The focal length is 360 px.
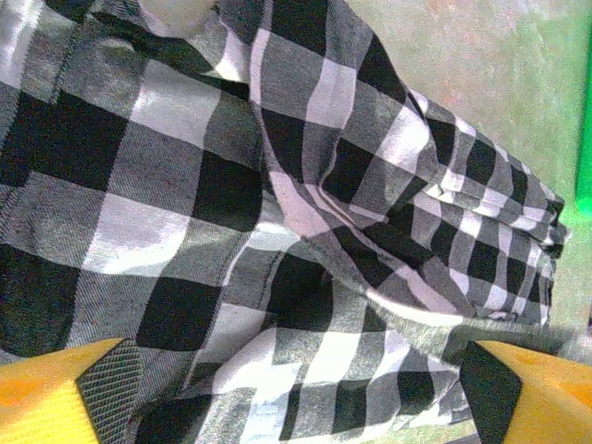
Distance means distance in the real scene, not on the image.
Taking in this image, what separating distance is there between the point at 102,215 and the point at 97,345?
95 millimetres

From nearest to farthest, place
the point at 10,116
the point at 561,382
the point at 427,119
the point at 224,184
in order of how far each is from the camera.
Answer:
the point at 561,382 → the point at 10,116 → the point at 224,184 → the point at 427,119

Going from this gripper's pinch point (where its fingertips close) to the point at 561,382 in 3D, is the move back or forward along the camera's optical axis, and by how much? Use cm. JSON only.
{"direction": "back", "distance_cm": 2.8}

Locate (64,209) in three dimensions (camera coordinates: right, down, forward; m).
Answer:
(-0.100, -0.005, 0.156)

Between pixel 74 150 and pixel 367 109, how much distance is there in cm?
17.4

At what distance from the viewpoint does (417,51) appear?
1.023 ft

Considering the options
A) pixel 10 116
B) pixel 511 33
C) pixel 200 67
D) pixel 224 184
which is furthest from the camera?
pixel 511 33

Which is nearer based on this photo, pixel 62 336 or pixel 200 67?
pixel 62 336

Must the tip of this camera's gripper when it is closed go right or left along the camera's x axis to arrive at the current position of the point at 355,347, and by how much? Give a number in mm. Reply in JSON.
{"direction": "right", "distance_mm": 41}

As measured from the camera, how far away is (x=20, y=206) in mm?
147

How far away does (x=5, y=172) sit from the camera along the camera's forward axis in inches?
5.83

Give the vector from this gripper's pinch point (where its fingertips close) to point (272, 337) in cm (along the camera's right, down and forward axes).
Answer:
(-1.5, 3.9, 12.2)

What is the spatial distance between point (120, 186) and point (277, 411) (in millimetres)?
164

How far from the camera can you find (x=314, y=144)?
0.739 ft

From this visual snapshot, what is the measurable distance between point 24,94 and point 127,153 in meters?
0.04

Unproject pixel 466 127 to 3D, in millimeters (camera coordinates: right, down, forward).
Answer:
(158, -87, 334)

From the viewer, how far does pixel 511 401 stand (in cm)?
7.5

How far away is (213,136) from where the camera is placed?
0.660 feet

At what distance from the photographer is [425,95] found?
32.3 centimetres

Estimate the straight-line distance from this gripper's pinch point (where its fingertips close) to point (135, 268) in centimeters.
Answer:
11.4

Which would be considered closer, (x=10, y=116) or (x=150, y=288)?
(x=10, y=116)

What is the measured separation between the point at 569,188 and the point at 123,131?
0.61m

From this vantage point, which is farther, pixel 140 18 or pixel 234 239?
pixel 234 239

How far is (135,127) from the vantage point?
17.4cm

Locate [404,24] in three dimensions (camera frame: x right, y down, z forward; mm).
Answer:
(90, -164, 300)

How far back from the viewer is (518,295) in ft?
1.43

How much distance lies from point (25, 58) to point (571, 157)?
643 mm
